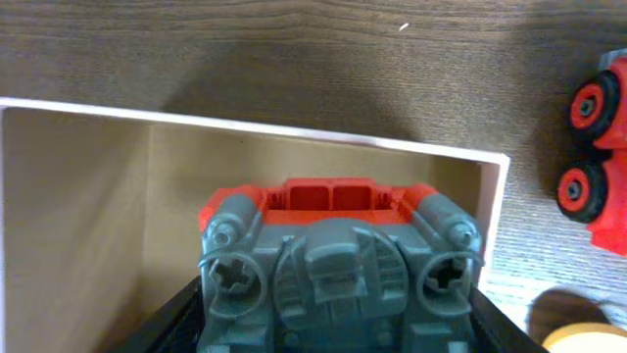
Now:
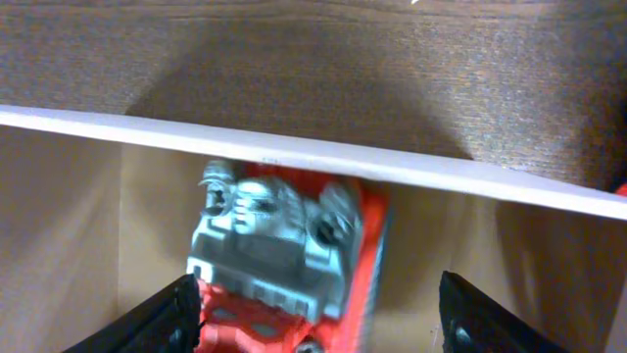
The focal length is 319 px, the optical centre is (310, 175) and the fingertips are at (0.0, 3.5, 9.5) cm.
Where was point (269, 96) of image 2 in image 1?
[285, 101]
